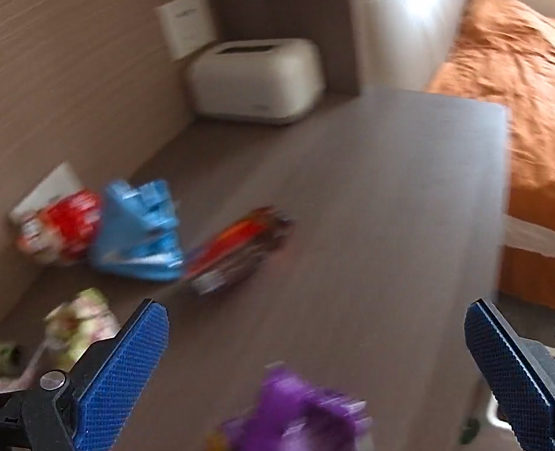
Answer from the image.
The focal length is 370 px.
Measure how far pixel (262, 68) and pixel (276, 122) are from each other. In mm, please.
74 mm

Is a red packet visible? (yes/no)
yes

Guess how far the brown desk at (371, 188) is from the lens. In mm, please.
352 mm

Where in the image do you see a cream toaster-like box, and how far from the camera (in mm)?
(251, 78), 432 mm

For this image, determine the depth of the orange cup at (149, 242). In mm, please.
not in view

